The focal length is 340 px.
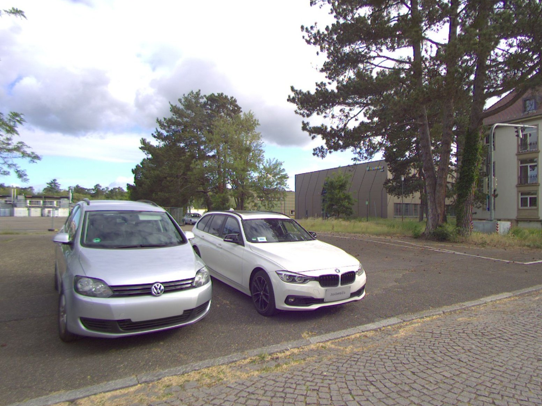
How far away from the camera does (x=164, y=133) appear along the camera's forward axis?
49810 mm

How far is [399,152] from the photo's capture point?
4115cm

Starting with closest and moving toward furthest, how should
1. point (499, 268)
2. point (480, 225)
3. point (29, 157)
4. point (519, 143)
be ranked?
1. point (499, 268)
2. point (29, 157)
3. point (480, 225)
4. point (519, 143)

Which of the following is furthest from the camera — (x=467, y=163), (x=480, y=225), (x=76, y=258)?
(x=480, y=225)

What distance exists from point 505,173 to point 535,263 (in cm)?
3646

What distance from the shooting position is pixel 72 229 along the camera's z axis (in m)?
4.42

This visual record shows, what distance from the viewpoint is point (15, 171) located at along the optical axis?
13.5m

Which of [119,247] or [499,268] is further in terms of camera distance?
[499,268]

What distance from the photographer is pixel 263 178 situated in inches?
1815

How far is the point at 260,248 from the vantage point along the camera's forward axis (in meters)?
5.29

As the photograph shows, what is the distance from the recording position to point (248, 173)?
144 feet

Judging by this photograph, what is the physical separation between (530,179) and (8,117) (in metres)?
45.5

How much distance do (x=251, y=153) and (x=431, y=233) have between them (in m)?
29.7

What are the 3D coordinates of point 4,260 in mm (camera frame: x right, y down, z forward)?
(-6268, 1299, 8295)

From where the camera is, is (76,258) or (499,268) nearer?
(76,258)

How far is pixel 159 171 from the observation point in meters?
43.9

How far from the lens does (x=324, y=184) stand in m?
48.1

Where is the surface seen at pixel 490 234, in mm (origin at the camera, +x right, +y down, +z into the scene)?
(10711, 1455, 16423)

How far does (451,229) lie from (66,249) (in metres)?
17.7

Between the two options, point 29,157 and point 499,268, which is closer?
point 499,268

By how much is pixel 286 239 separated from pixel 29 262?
628cm

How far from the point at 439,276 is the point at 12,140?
49.4ft

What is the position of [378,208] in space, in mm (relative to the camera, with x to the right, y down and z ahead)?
(17934, 939, 56651)
